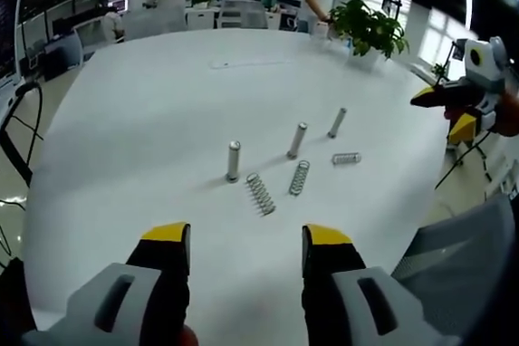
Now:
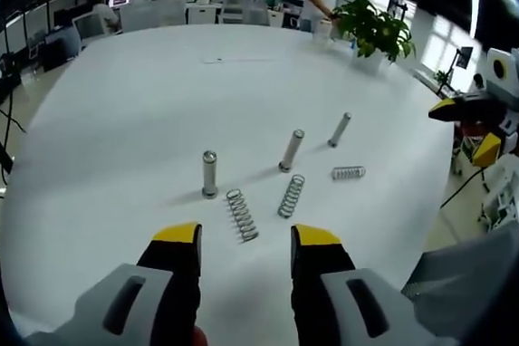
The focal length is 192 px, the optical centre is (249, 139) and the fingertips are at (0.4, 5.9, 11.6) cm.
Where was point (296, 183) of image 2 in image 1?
[303, 167]
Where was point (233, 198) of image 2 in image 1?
[252, 181]
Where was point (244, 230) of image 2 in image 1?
[264, 206]
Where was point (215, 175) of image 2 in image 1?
[238, 161]
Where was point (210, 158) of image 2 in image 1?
[236, 145]
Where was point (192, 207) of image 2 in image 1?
[218, 190]
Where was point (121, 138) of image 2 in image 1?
[138, 138]
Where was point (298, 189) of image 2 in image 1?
[304, 172]
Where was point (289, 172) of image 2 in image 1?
[296, 159]
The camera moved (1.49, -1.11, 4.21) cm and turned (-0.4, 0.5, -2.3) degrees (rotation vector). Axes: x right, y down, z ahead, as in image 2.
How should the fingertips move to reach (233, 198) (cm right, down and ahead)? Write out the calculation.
Same point in image 1: (252, 181)
Lens distortion: too large to triangulate
Depth by eye ≈ 19.2 cm
Right of the camera ≈ -1.7 cm
Down from the camera ≈ 6.2 cm
From the fingertips = (right, down, depth) - fingertips = (-1.7, 6.2, 19.2) - (0.4, 5.9, 11.6) = (-2.1, 0.3, 7.6) cm
Between the fingers? no
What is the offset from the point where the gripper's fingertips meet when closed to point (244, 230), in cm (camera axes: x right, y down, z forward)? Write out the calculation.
Same point in image 1: (264, 206)
Lens distortion: too large to triangulate
Depth by eye ≈ 16.7 cm
Right of the camera ≈ -0.4 cm
Down from the camera ≈ 8.7 cm
From the fingertips = (right, down, depth) - fingertips = (-0.4, 8.7, 16.7) - (0.4, 5.9, 11.6) = (-0.8, 2.8, 5.1) cm
Between the fingers? no
